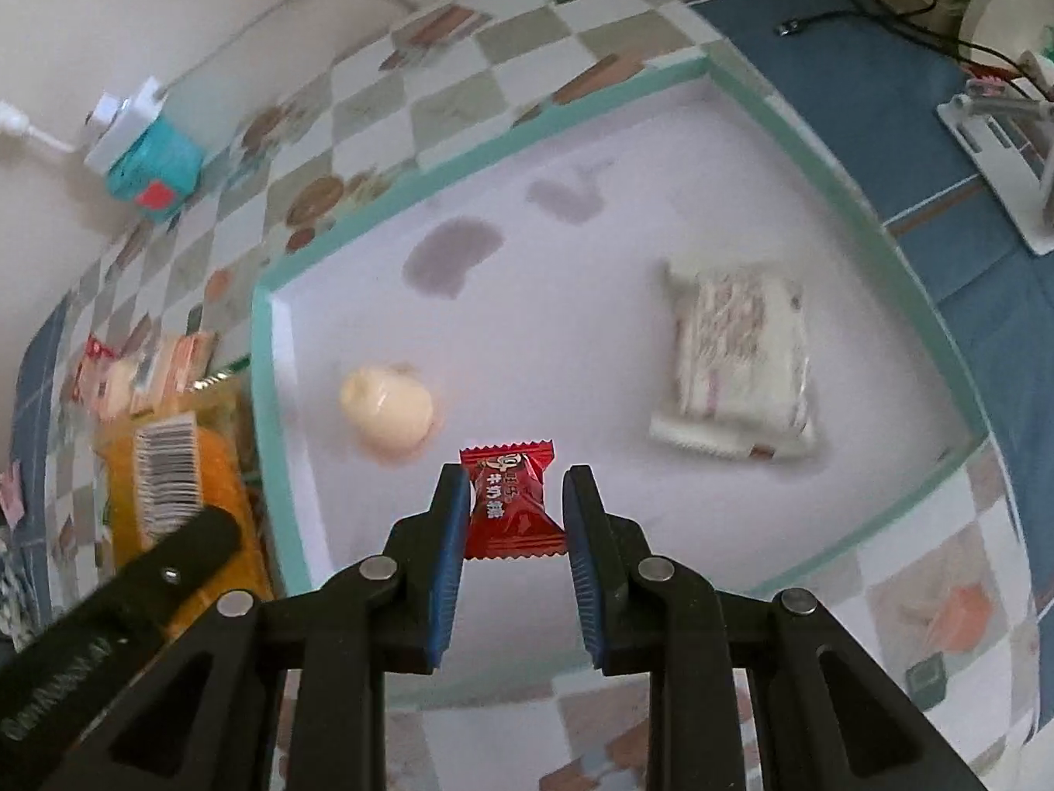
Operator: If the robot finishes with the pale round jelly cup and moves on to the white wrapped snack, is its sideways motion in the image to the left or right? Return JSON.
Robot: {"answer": "right"}
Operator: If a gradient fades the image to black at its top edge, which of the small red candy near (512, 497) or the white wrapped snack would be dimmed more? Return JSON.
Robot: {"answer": "the white wrapped snack"}
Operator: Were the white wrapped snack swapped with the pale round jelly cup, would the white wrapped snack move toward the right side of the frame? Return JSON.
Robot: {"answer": "no"}
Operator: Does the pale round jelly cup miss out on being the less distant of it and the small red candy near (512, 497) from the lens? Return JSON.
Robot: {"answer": "yes"}
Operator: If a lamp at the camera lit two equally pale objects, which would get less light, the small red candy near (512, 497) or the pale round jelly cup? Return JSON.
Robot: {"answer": "the pale round jelly cup"}
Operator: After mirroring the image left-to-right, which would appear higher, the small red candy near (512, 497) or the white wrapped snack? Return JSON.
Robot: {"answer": "the white wrapped snack"}
